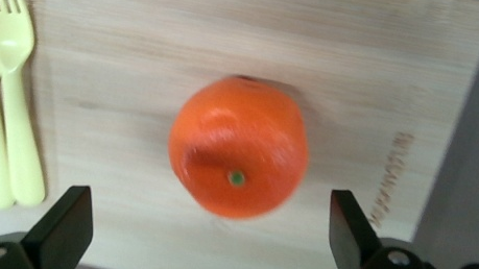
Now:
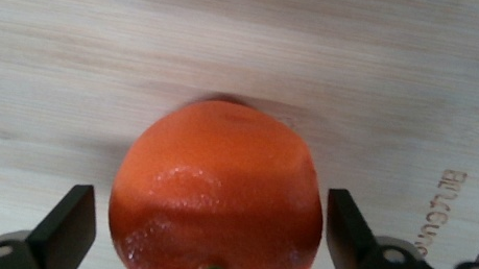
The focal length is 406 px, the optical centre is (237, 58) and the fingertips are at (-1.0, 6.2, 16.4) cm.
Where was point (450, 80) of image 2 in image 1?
[394, 67]
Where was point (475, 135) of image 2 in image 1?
[415, 106]
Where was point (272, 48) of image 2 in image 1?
[275, 44]
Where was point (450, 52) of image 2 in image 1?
[393, 47]
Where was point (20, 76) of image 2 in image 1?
[106, 63]
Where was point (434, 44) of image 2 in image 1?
[382, 42]
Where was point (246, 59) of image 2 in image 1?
[258, 52]
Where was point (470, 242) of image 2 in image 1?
[418, 189]
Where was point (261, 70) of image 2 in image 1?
[268, 59]
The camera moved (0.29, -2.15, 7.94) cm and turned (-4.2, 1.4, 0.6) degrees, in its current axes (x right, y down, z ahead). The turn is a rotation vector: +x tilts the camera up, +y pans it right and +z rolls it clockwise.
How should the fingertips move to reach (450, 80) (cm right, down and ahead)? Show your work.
In image 1: (394, 67)
Lens distortion: small
Without the rotation = (394, 67) rotated by (4.2, -1.4, -0.6) degrees = (383, 36)
Shift in x = 383 - 450 = -67 px
Pixels from centre = 383 - 237 = 146 px
Depth = (focal length × move right - pixels from centre × move ahead) / shift = (406 × 0.29 - 146 × 7.94) / (-67) = (117.74 - 1159.24) / (-67) = -1041.5 / (-67) = 15.5 cm
Right of the camera = (x - centre x) × depth / focal length = (450 - 237) × 15.5 / 406 = 8.1 cm
Down from the camera = (y - centre y) × depth / focal length = (80 - 58) × 15.5 / 406 = 0.8 cm
From the fingertips = (right, down, depth) - fingertips = (8.1, 0.8, 15.5) - (-1.0, 6.2, 16.4) = (9.1, -5.4, -0.9) cm
Between the fingers? no
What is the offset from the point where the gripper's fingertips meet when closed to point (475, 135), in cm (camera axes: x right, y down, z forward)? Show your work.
In image 1: (415, 106)
Lens distortion: small
Without the rotation = (415, 106) rotated by (4.2, -1.4, -0.6) degrees = (403, 74)
Shift in x = 403 - 475 = -72 px
Pixels from centre = 403 - 237 = 166 px
Depth = (focal length × move right - pixels from centre × move ahead) / shift = (406 × 0.29 - 166 × 7.94) / (-72) = (117.74 - 1318.04) / (-72) = -1200.3 / (-72) = 16.7 cm
Right of the camera = (x - centre x) × depth / focal length = (475 - 237) × 16.7 / 406 = 9.8 cm
Down from the camera = (y - centre y) × depth / focal length = (135 - 58) × 16.7 / 406 = 3.2 cm
From the fingertips = (right, down, depth) - fingertips = (9.8, 3.2, 16.7) - (-1.0, 6.2, 16.4) = (10.8, -3.0, 0.3) cm
Between the fingers? no
